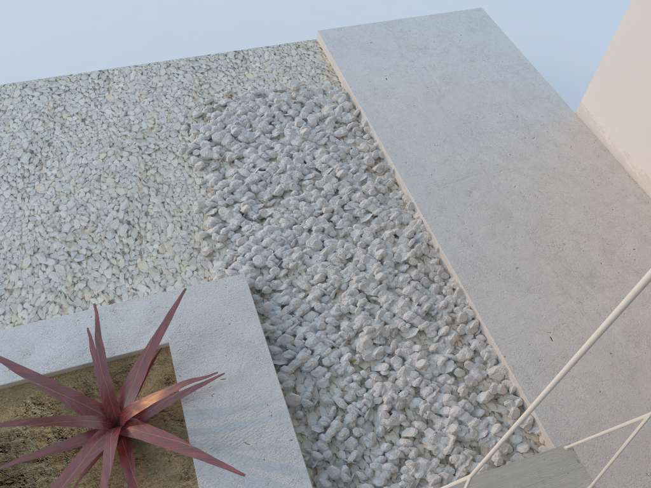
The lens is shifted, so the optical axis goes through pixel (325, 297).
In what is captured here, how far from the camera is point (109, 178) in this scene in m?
2.58

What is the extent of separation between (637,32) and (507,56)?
84cm

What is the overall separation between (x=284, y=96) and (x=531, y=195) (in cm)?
135

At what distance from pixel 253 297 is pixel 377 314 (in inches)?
19.6

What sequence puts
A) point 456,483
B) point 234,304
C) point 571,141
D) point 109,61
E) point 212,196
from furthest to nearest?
point 109,61, point 571,141, point 212,196, point 234,304, point 456,483

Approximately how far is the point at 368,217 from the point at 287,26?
2.76 metres

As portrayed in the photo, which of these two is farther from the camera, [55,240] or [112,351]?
[55,240]

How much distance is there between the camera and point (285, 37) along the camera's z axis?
4.41 meters

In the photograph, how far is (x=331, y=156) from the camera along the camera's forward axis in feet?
8.83

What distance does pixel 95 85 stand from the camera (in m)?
2.95

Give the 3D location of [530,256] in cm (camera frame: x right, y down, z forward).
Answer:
(87, -17, 238)

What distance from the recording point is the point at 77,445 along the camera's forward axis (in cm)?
176

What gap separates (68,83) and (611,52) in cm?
271

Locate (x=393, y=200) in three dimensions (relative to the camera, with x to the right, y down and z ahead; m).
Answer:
(0.31, -0.44, 2.57)

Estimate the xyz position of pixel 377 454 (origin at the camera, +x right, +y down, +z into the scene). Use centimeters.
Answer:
(18, 53, 191)

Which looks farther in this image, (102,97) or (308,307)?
(102,97)

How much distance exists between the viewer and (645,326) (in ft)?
7.24

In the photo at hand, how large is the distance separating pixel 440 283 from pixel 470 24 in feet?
6.36

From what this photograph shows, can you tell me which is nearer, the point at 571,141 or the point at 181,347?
the point at 181,347

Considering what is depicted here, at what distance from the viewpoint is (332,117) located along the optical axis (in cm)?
284

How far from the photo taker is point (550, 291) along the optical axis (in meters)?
2.28

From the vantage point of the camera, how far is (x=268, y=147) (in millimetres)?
2729

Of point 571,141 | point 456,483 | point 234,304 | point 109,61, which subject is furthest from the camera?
point 109,61
